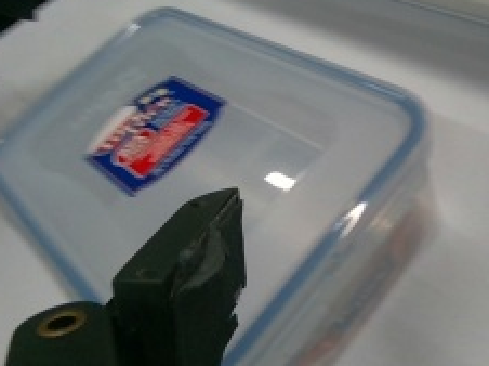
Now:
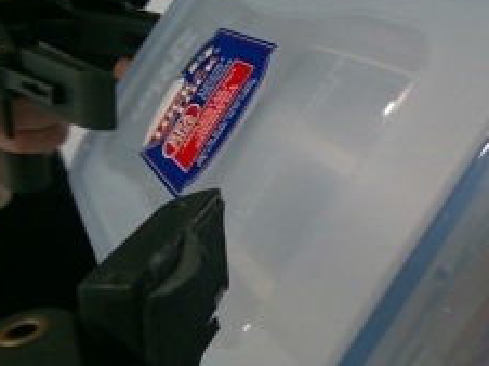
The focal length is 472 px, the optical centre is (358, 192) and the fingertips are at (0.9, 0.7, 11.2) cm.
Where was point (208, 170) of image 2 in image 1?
[165, 180]
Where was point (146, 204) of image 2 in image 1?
[96, 201]
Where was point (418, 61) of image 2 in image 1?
[328, 139]
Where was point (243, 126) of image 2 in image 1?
[199, 153]
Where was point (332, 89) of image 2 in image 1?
[270, 143]
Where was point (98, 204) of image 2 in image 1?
[23, 196]
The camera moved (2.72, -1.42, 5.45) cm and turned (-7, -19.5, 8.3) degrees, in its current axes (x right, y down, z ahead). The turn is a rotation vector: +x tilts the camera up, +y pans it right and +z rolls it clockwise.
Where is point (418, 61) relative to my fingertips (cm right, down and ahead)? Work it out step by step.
Match in image 1: (328, 139)
Lens distortion: small
Corrected for the turn = (328, 139) rotated by (7, 19.5, -8.3) degrees = (480, 69)
Disparity in x = 480 - 418 = 62 px
Pixels from centre = 480 - 358 = 122 px
Depth = (focal length * move right - pixels from centre * move ahead) / disparity = (472 * 2.72 - 122 * 5.45) / 62 = (1283.84 - 664.9) / 62 = 618.94 / 62 = 10.0 cm
Right of the camera = (x - centre x) * depth / focal length = (418 - 358) * 10.0 / 472 = 1.3 cm
Down from the camera = (y - centre y) * depth / focal length = (61 - 192) * 10.0 / 472 = -2.8 cm
From the fingertips = (right, down, depth) - fingertips = (1.3, -2.8, 10.0) - (0.9, 0.7, 11.2) = (0.4, -3.5, -1.2) cm
Is that point where the fingertips would close? no
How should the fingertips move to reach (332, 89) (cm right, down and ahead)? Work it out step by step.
Match in image 1: (270, 143)
Lens distortion: small
Corrected for the turn = (270, 143) rotated by (7, 19.5, -8.3) degrees = (421, 86)
Disparity in x = 421 - 332 = 89 px
Pixels from centre = 421 - 358 = 63 px
Depth = (focal length * move right - pixels from centre * move ahead) / disparity = (472 * 2.72 - 63 * 5.45) / 89 = (1283.84 - 343.35) / 89 = 940.49 / 89 = 10.6 cm
Right of the camera = (x - centre x) * depth / focal length = (332 - 358) * 10.6 / 472 = -0.6 cm
Down from the camera = (y - centre y) * depth / focal length = (89 - 192) * 10.6 / 472 = -2.3 cm
From the fingertips = (right, down, depth) - fingertips = (-0.6, -2.3, 10.6) - (0.9, 0.7, 11.2) = (-1.5, -3.0, -0.6) cm
Is that point where the fingertips would close? no
